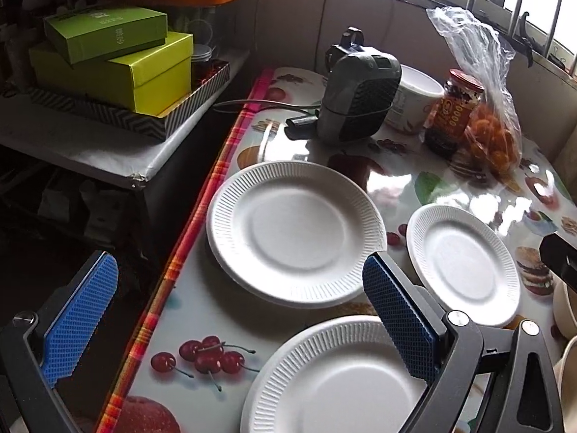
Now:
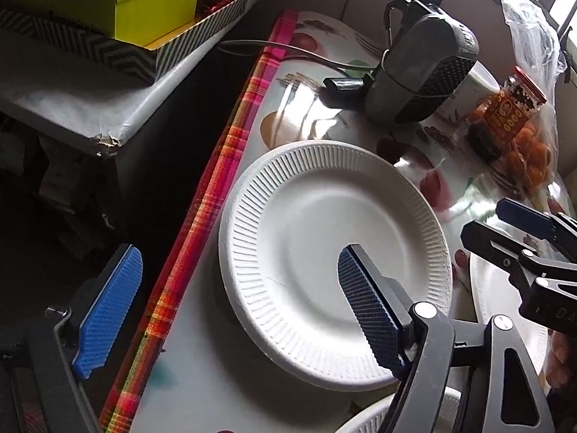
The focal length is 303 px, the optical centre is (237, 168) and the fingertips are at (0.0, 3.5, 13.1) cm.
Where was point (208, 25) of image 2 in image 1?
[200, 94]
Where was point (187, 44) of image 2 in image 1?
[186, 110]
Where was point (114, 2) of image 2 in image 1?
[132, 87]
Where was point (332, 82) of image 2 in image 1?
[291, 121]
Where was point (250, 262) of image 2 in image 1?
[227, 236]
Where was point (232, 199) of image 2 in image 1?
[213, 201]
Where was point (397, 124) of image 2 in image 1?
[344, 142]
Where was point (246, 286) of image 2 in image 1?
[225, 250]
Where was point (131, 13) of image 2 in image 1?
[145, 93]
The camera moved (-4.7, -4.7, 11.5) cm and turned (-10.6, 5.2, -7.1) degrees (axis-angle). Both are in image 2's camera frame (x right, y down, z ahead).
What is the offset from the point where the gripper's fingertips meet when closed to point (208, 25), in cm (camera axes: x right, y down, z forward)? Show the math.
In image 1: (200, 94)
Lens distortion: large, but it has little effect on this depth
Without the rotation = (200, 94) rotated by (10.6, -5.2, 7.1) degrees = (182, 23)
Parallax in x = 182 - 208 = -26 px
Pixels from centre = 182 - 237 = -55 px
Depth = (focal length × move right - pixels from centre × move ahead) / parallax = (303 × (-4.7) - (-55) × 11.5) / (-26) = (-1424.1 - (-632.5)) / (-26) = -791.6 / (-26) = 30.4 cm
Right of the camera ≈ -3.1 cm
Down from the camera ≈ -15.6 cm
Offset = (right, down, depth) - fingertips = (-3.1, -15.6, 30.4) - (0.0, 3.5, 13.1) = (-3.1, -19.1, 17.3) cm
Is that point where the fingertips would close? no
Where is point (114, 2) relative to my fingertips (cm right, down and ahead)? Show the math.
In image 1: (132, 87)
Lens distortion: too large to triangulate
Depth ≈ 21.2 cm
Right of the camera ≈ -10.4 cm
Down from the camera ≈ -14.0 cm
Offset = (right, down, depth) - fingertips = (-10.4, -14.0, 21.2) - (0.0, 3.5, 13.1) = (-10.4, -17.5, 8.1) cm
Is that point where the fingertips would close? no
